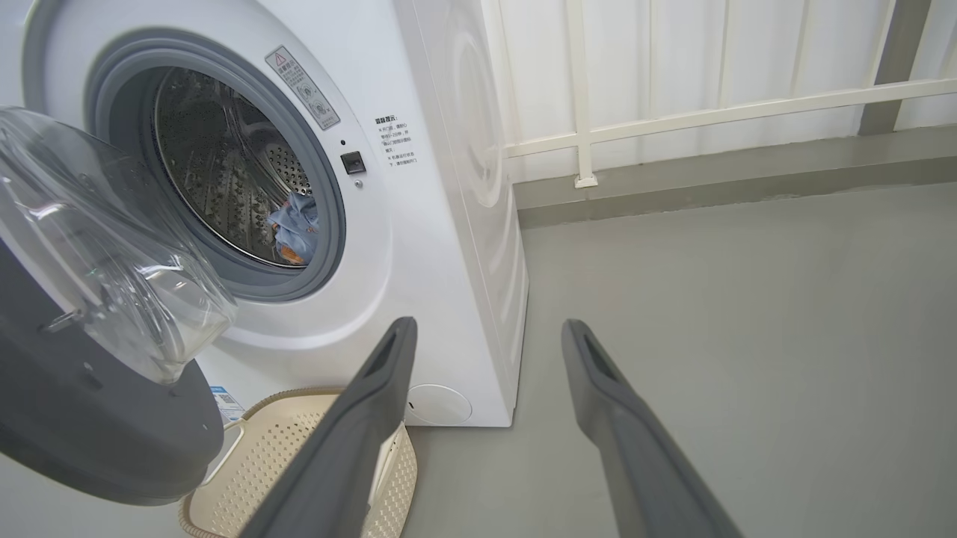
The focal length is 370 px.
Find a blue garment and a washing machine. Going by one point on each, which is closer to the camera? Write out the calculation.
Blue garment: at (294, 219), depth ≈ 49.3 cm
Washing machine: at (320, 98), depth ≈ 33.4 cm
Comparison: 33.4 < 49.3
Closer to the camera: washing machine
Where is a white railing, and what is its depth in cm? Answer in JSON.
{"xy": [589, 135], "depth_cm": 98.5}
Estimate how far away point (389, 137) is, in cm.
32.7
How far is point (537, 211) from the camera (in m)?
1.024
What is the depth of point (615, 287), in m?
0.781
